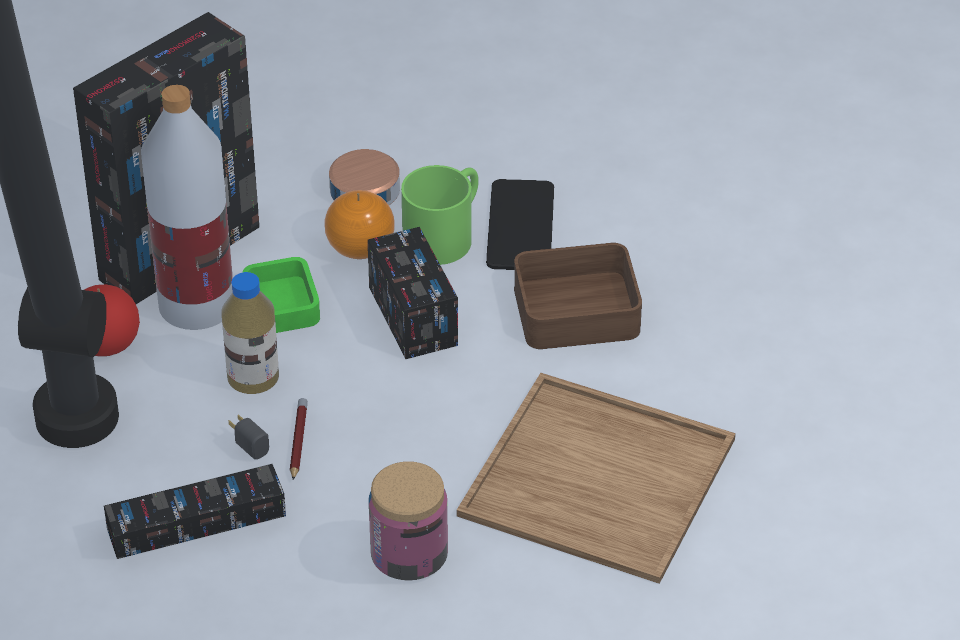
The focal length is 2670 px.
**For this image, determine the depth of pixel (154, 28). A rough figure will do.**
Around 11 feet.

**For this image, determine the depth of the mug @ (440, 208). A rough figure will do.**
Around 10 feet.

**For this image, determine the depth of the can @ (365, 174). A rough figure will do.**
Around 11 feet.

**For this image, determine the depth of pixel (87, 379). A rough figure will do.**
Around 9 feet.

